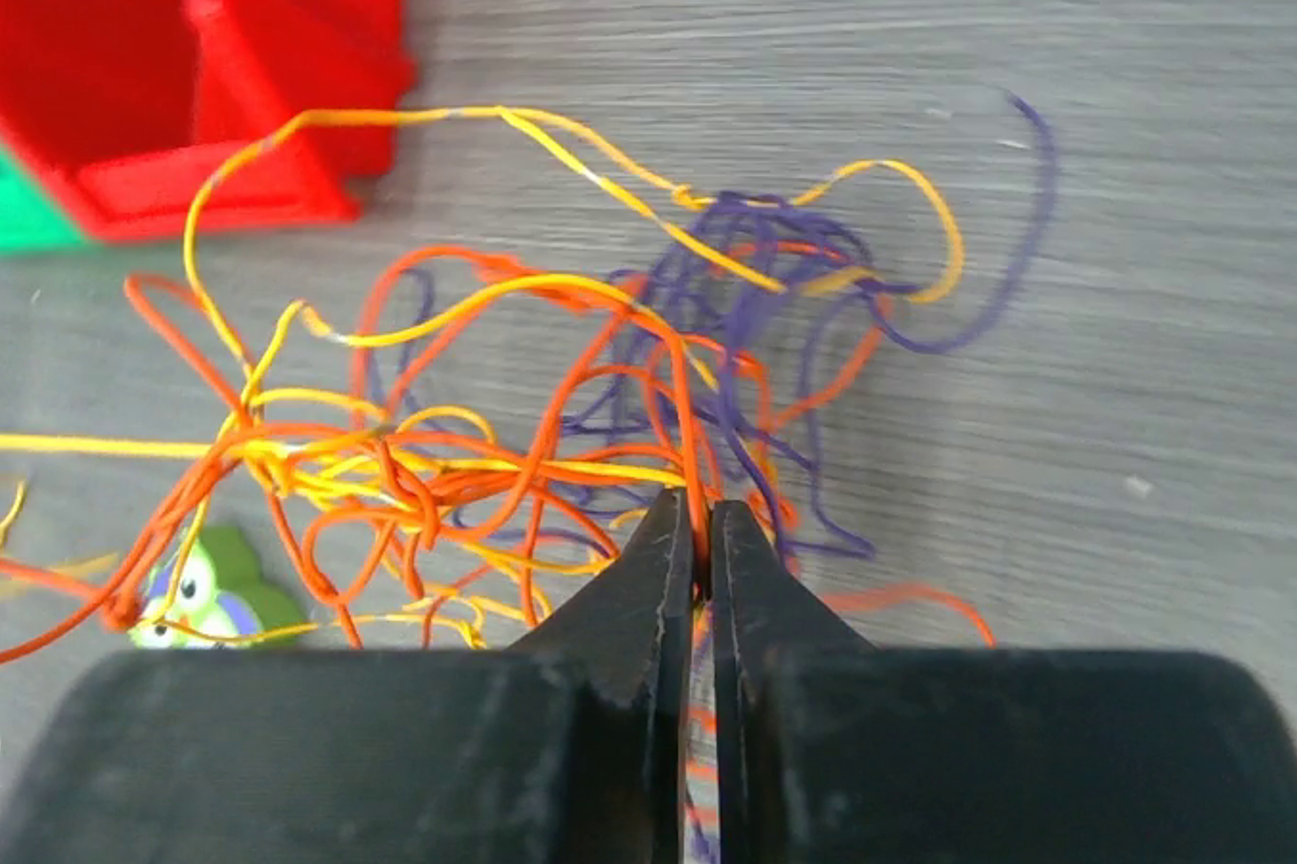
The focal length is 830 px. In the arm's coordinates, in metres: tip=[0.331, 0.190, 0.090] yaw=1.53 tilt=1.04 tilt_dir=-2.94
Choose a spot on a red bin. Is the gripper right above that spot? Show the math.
Red bin: pixel (127, 64)
Where the gripper would land: (820, 517)
Error right in the image ≈ -0.245 m
Error up in the image ≈ 0.161 m
Image right, in the arm's axes = (cos(yaw), sin(yaw)) = (cos(1.53), sin(1.53)) = (0.041, 0.999)
Image up, in the arm's axes = (-sin(yaw), cos(yaw)) = (-0.999, 0.041)
Move = error right × image right + error up × image up = -0.245 × (0.041, 0.999) + 0.161 × (-0.999, 0.041) = (-0.171, -0.238) m
Target = tip + move = (0.331, 0.190) + (-0.171, -0.238) = (0.160, -0.048) m
Distance to move = √((-0.171)² + (-0.238)²) = 0.293 m
Lined up (within 0.02 m)? 0.293 ≥ 0.02, so no
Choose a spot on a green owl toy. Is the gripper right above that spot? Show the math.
Green owl toy: pixel (228, 602)
Where the gripper would land: (820, 517)
Error right in the image ≈ -0.200 m
Error up in the image ≈ -0.029 m
Image right, in the arm's axes = (cos(yaw), sin(yaw)) = (cos(1.53), sin(1.53)) = (0.041, 0.999)
Image up, in the arm's axes = (-sin(yaw), cos(yaw)) = (-0.999, 0.041)
Move = error right × image right + error up × image up = -0.200 × (0.041, 0.999) + (-0.029) × (-0.999, 0.041) = (0.021, -0.201) m
Target = tip + move = (0.331, 0.190) + (0.021, -0.201) = (0.352, -0.011) m
Distance to move = √(0.021² + (-0.201)²) = 0.202 m
Lined up (within 0.02 m)? 0.202 ≥ 0.02, so no
